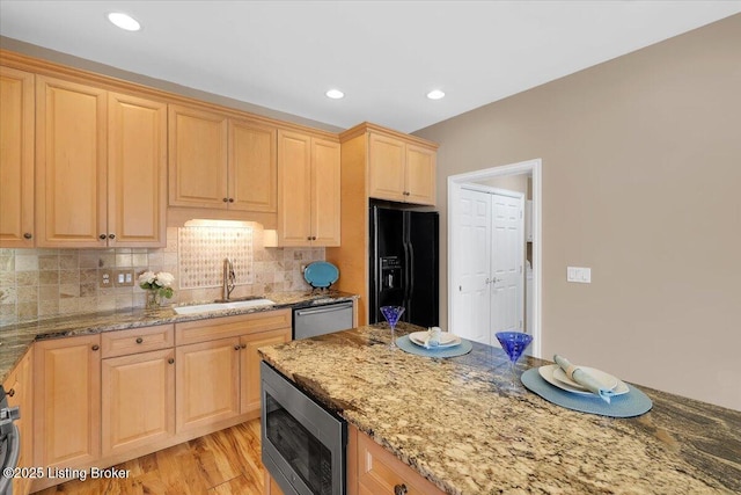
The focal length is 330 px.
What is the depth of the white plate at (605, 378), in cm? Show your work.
Endpoints: (540, 376), (627, 384)
Actual span ≈ 28.6 cm
Span in pixels = √((627 − 540)² + (384 − 376)²) = 87 px
Depth = focal length × actual span / span in pixels = 330 × 28.6 / 87 = 108.5 cm
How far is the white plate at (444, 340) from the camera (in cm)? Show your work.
Endpoints: (408, 338), (462, 340)
Actual span ≈ 24.8 cm
Span in pixels = √((462 − 408)² + (340 − 338)²) = 54 px
Depth = focal length × actual span / span in pixels = 330 × 24.8 / 54 = 151.6 cm
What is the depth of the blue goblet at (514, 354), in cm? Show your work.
Endpoints: (518, 331), (519, 380)
Actual span ≈ 17.1 cm
Span in pixels = √((519 − 518)² + (380 − 331)²) = 49 px
Depth = focal length × actual span / span in pixels = 330 × 17.1 / 49 = 115.2 cm
